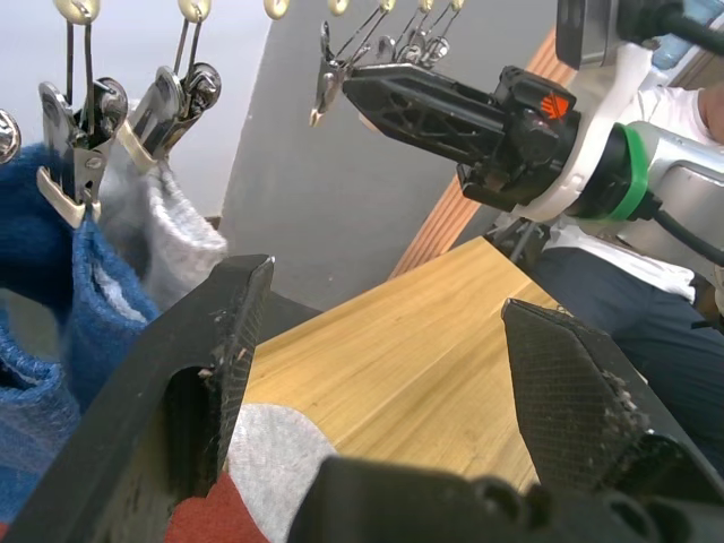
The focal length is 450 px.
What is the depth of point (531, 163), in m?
0.186
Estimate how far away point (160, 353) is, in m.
0.062
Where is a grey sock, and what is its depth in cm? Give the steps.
Pixel: (277, 449)
Edge pixels: (245, 504), (298, 413)
Size in the image = √((298 − 245)² + (504 − 413)²) = 105 px
Physical size ≈ 8.3 cm
Distance from the camera = focal length × physical size / size in the image = 450 × 8.3 / 105 = 35.6 cm
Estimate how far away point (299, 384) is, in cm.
40.5
